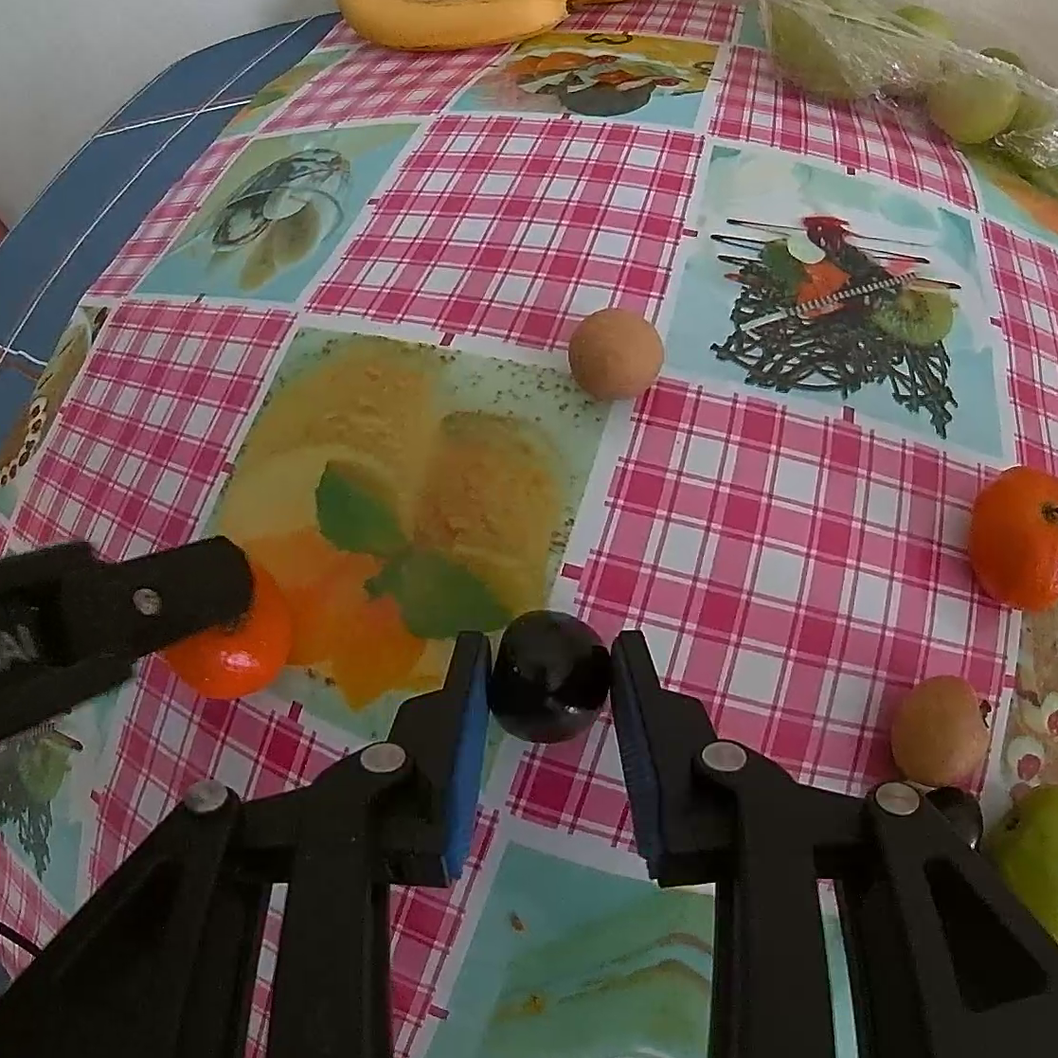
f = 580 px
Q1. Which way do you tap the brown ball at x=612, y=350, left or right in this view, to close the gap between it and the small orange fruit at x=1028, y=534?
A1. Right

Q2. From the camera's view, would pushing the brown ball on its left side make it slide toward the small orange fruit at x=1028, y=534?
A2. Yes

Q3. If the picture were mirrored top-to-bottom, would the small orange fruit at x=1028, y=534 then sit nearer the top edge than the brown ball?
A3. Yes

